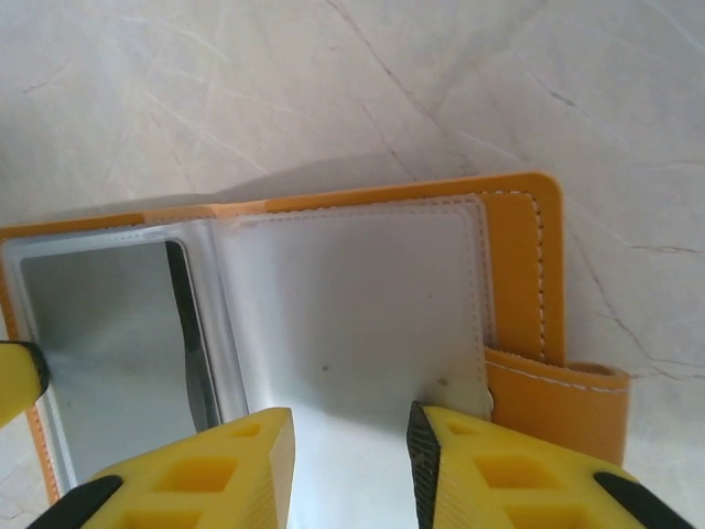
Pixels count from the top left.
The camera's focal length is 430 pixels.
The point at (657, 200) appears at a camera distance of 8 cm.
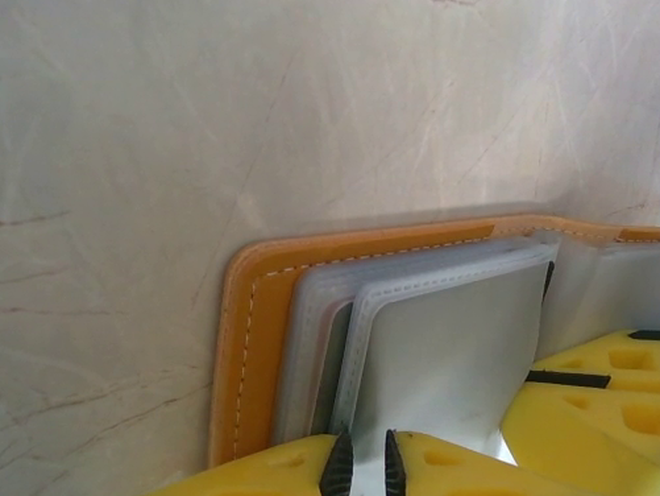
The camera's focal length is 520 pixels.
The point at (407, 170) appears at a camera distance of 9 cm.
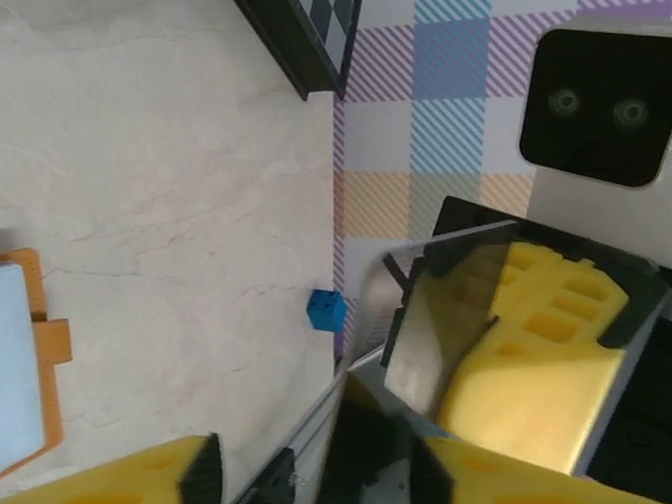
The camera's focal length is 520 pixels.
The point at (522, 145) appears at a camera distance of 17 cm.
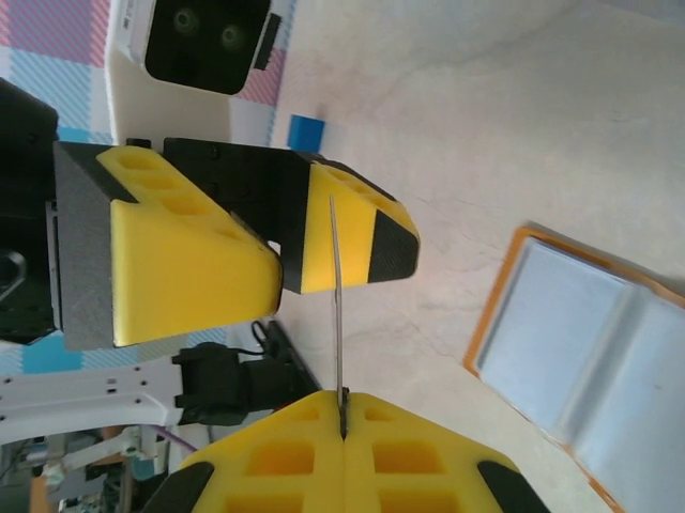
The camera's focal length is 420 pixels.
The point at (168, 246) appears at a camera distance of 9 cm.
